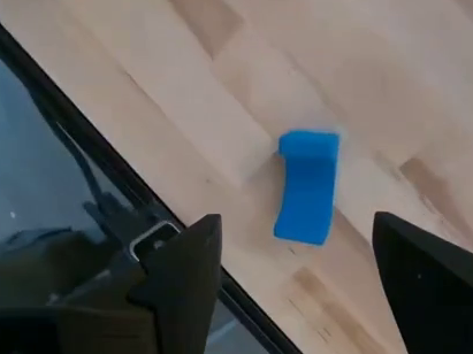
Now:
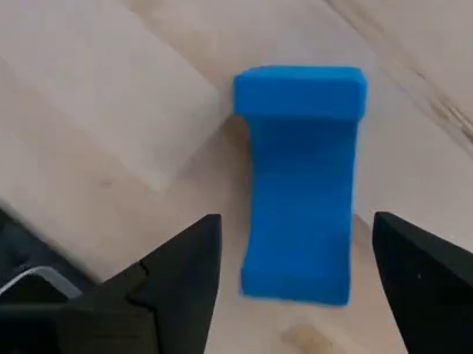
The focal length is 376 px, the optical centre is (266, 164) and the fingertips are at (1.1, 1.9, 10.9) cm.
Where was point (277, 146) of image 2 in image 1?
[297, 168]
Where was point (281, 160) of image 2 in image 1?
[298, 174]
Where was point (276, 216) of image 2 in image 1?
[294, 200]
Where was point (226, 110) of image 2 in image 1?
[274, 149]
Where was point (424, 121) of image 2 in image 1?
[369, 161]
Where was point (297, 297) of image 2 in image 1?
[300, 236]
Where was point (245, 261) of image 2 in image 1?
[277, 222]
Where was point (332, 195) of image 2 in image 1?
[320, 192]
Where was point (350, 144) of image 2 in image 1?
[333, 169]
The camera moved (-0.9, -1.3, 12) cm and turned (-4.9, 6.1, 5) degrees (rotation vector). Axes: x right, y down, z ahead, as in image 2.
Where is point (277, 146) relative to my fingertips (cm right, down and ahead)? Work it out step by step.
In image 1: (297, 168)
Lens distortion: small
Corrected for the turn = (297, 168) rotated by (4.9, -6.1, -5) degrees = (256, 135)
Parallax in x = 256 - 277 = -21 px
Pixels from centre = 256 - 266 = -10 px
Depth = (focal length * move right - pixels from centre * move ahead) / parallax = (376 * (-0.9) - (-10) * 12) / (-21) = (-338.4 - (-120)) / (-21) = -218.4 / (-21) = 10.4 cm
Right of the camera = (x - centre x) * depth / focal length = (277 - 266) * 10.4 / 376 = 0.3 cm
Down from the camera = (y - centre y) * depth / focal length = (146 - 164) * 10.4 / 376 = -0.5 cm
Offset = (right, down, depth) - fingertips = (0.3, -0.5, 10.4) - (1.1, 1.9, 10.9) = (-0.8, -2.4, -0.5) cm
Would the fingertips close on that exact spot? no
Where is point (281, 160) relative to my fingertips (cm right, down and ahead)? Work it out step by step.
In image 1: (298, 174)
Lens distortion: small, but there's too little parallax to triangulate reliably
Depth: about 10.5 cm
Right of the camera = (x - centre x) * depth / focal length = (281 - 266) * 10.5 / 376 = 0.4 cm
Down from the camera = (y - centre y) * depth / focal length = (160 - 164) * 10.5 / 376 = -0.1 cm
Offset = (right, down, depth) - fingertips = (0.4, -0.1, 10.5) - (1.1, 1.9, 10.9) = (-0.7, -2.0, -0.4) cm
Would the fingertips close on that exact spot? no
